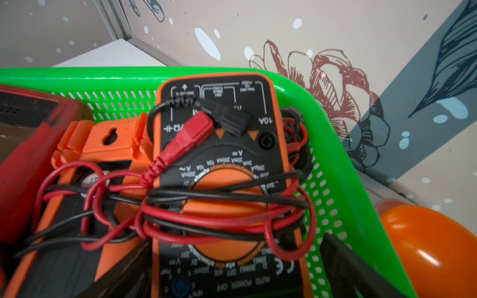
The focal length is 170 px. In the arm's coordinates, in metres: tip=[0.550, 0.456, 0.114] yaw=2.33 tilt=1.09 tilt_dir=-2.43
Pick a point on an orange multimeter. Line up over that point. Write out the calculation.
Orange multimeter: at (226, 268)
Spot straight below the gripper: (240, 242)
Error right in the image ≈ -0.008 m
Error up in the image ≈ -0.012 m
Image right, in the arm's axes = (cos(yaw), sin(yaw)) = (cos(2.33), sin(2.33)) = (-0.688, 0.725)
Image up, in the arm's axes = (-sin(yaw), cos(yaw)) = (-0.725, -0.688)
Move = error right · image right + error up · image up = -0.008 · (-0.688, 0.725) + (-0.012) · (-0.725, -0.688) = (0.014, 0.002) m
Target = tip + move = (0.550, 0.456) + (0.014, 0.002) = (0.564, 0.458) m
Distance to move = √(0.014² + 0.002²) = 0.014 m
Lined up already (within 0.02 m)? 0.014 < 0.02, so yes
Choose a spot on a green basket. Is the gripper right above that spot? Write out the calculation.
Green basket: at (116, 91)
Spot straight below the gripper: (240, 242)
Error right in the image ≈ -0.122 m
Error up in the image ≈ 0.123 m
Image right, in the arm's axes = (cos(yaw), sin(yaw)) = (cos(2.33), sin(2.33)) = (-0.688, 0.725)
Image up, in the arm's axes = (-sin(yaw), cos(yaw)) = (-0.725, -0.688)
Move = error right · image right + error up · image up = -0.122 · (-0.688, 0.725) + 0.123 · (-0.725, -0.688) = (-0.005, -0.173) m
Target = tip + move = (0.550, 0.456) + (-0.005, -0.173) = (0.545, 0.283) m
Distance to move = √((-0.005)² + (-0.173)²) = 0.173 m
Lined up (within 0.02 m)? 0.173 ≥ 0.02, so no
